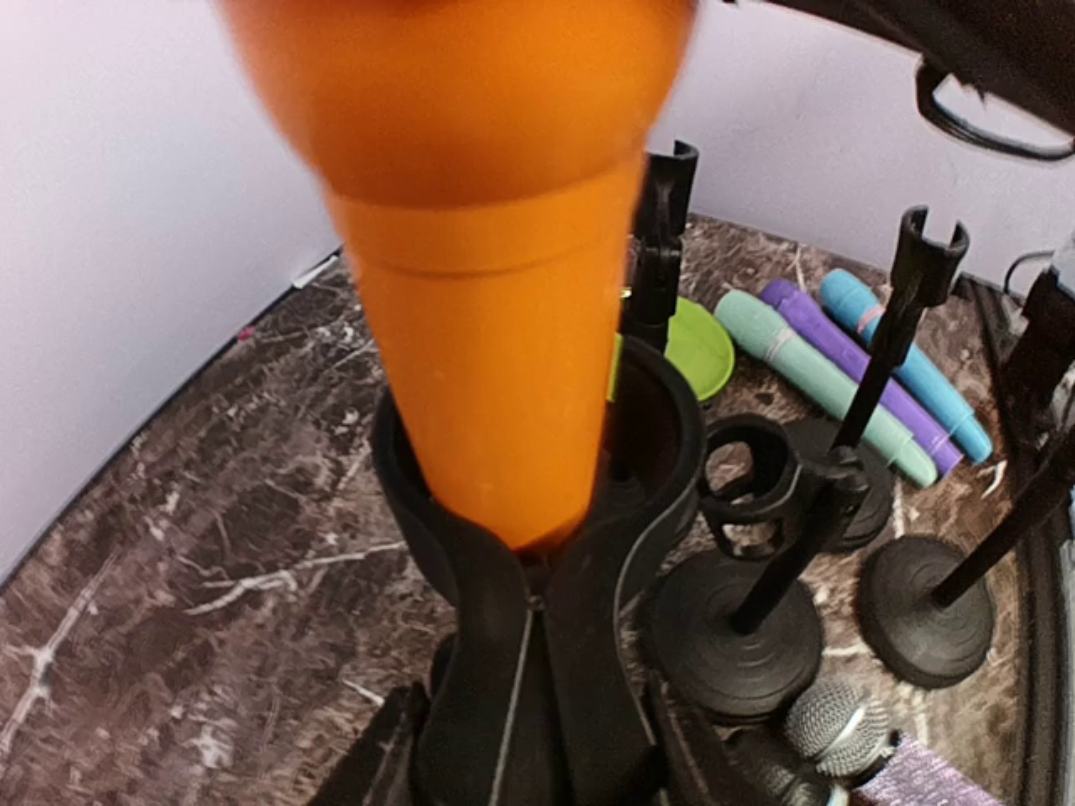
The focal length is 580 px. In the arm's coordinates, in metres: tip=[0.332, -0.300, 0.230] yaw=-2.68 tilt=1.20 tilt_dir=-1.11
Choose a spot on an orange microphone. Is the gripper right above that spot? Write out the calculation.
Orange microphone: pixel (472, 130)
Going straight down, the gripper lands at: (537, 710)
Gap right in the picture: about -0.005 m
Gap up in the picture: about 0.018 m
Picture right, in the arm's axes = (cos(yaw), sin(yaw)) = (cos(-2.68), sin(-2.68)) = (-0.895, -0.445)
Picture up, in the arm's axes = (-sin(yaw), cos(yaw)) = (0.445, -0.895)
Move = gap right * picture right + gap up * picture up = -0.005 * (-0.895, -0.445) + 0.018 * (0.445, -0.895) = (0.012, -0.014) m
Target = tip + move = (0.332, -0.300) + (0.012, -0.014) = (0.344, -0.314) m
Distance to move = sqrt(0.012^2 + (-0.014)^2) = 0.018 m
Lined up (within 0.02 m)? 0.018 < 0.02, so yes
